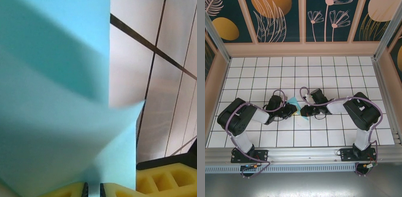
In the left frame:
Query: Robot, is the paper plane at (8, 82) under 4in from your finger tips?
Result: Yes.
